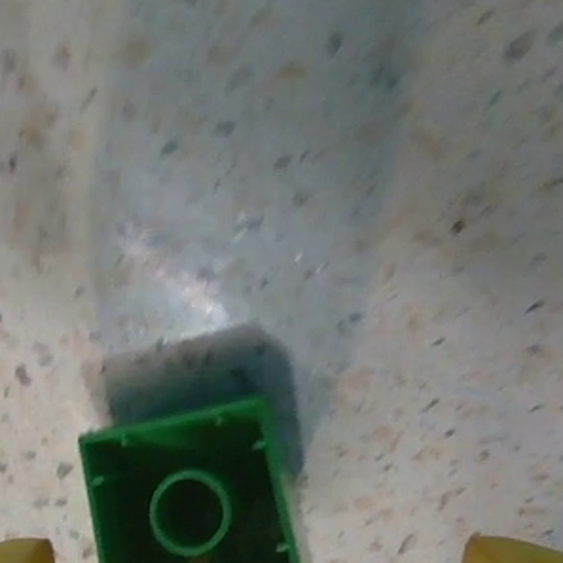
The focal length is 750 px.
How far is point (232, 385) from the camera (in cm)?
13.0
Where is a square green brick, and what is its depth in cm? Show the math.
Location: (188, 501)
Edge pixels: (95, 531), (283, 495)
Apparent size = sqrt((283 - 95)^2 + (531 - 495)^2) = 191 px
Physical size ≈ 3.1 cm
Distance = focal length * physical size / apparent size = 750 * 3.1 / 191 = 12.2 cm
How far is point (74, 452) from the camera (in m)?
0.136
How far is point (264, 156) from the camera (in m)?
0.108
